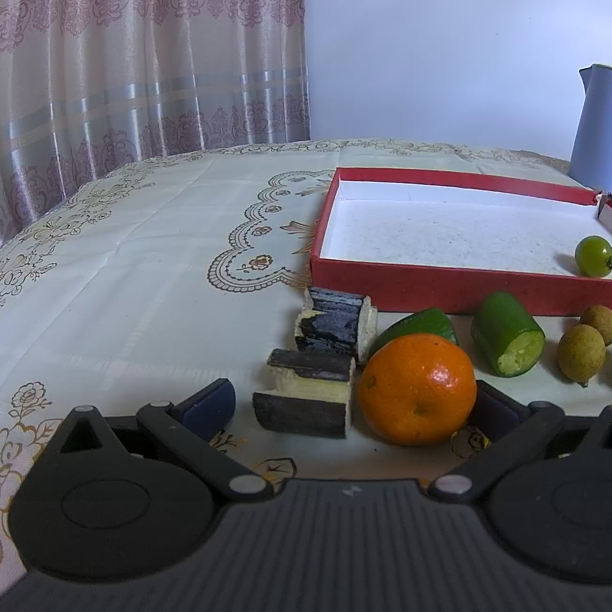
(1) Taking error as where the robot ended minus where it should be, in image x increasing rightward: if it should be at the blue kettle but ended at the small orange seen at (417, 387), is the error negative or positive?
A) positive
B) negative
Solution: B)
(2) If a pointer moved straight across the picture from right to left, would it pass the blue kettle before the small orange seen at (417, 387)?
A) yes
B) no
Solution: A)
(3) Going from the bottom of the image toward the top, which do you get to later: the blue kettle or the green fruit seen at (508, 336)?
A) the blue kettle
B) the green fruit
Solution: A)
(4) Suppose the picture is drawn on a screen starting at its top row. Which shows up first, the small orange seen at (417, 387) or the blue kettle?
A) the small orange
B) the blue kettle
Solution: B)
